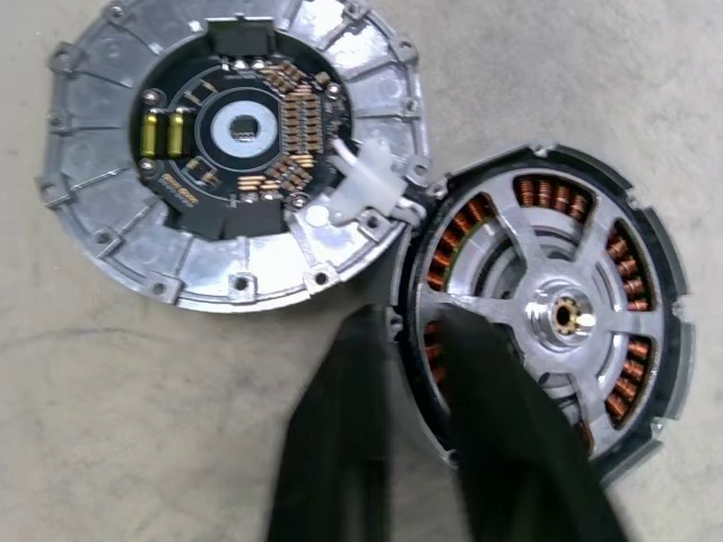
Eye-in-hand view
Measured from the camera, the lid seen at (114, 227) is 9.9 centimeters away.
From the camera's viewpoint, the farther of the spot at (556, 128) and the spot at (671, 305) is the spot at (556, 128).
The 3D distance between the spot at (646, 314) and the rotor seen at (552, 316) comes to 3.3 centimeters.
From the lens, the rotor seen at (552, 316) is about 10.6 centimeters away.
